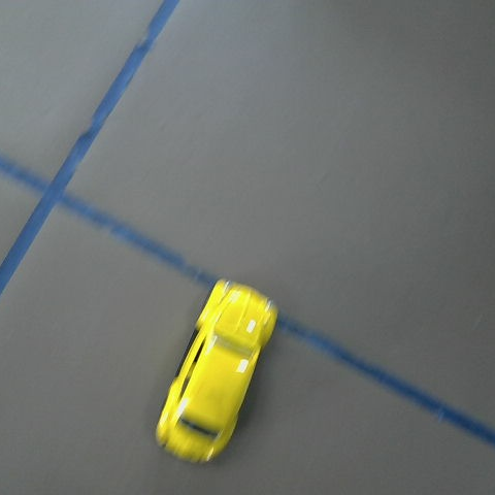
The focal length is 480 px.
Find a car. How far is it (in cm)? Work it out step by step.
Position in the image: (235, 324)
Edge pixels: (182, 458), (249, 288)
Size in pixels = sqrt((249 - 182)^2 + (458 - 288)^2) = 183 px
True size: about 11.5 cm
Depth = focal length * true size / size in pixels = 480 * 11.5 / 183 = 30.2 cm
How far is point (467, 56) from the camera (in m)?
0.394
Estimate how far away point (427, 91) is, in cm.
38.4
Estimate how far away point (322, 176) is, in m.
0.359
